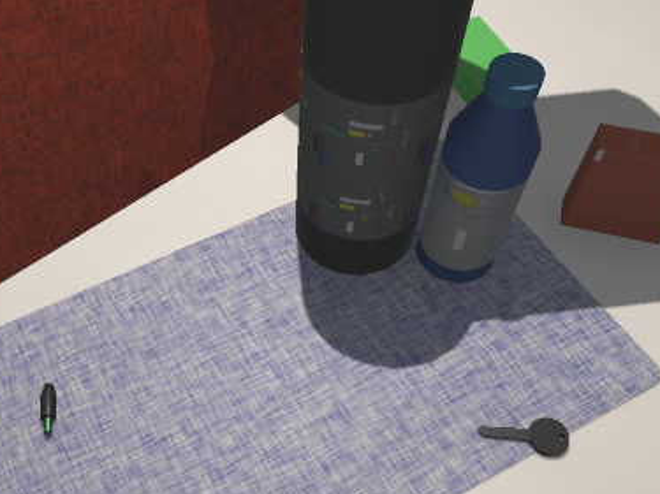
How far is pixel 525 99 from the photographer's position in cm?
42.0

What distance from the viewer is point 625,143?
1.693ft

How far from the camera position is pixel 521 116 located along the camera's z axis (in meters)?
0.431

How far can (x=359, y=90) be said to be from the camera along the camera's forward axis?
403 mm

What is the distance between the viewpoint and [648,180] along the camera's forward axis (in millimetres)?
521

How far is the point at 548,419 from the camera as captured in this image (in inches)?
18.35
